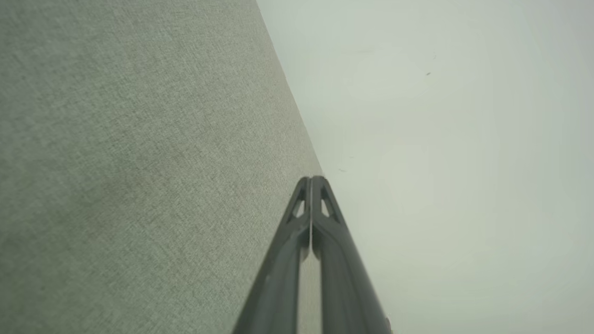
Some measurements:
The distance between the lens and the point at (42, 268) is 0.12 m.
The point at (45, 271) lies at roughly 0.12 m from the camera.
The picture puts the point at (49, 274) at a depth of 0.12 m.
Looking through the camera, the point at (21, 151) is about 0.12 m away.
Measured from the camera, the point at (24, 175) is 0.12 m away.
The distance from the camera to the point at (32, 144) is 0.12 m.
